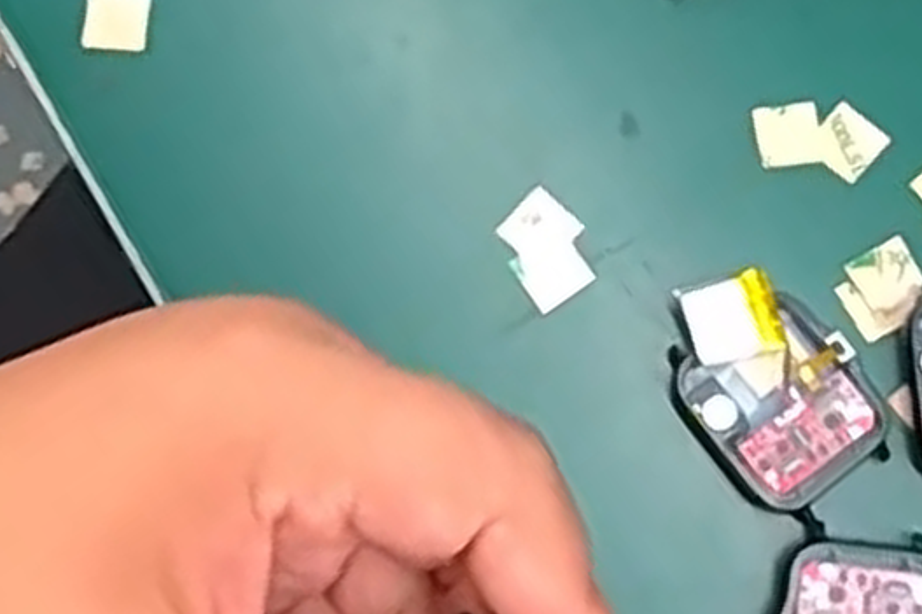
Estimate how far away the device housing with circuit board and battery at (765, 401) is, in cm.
31.4
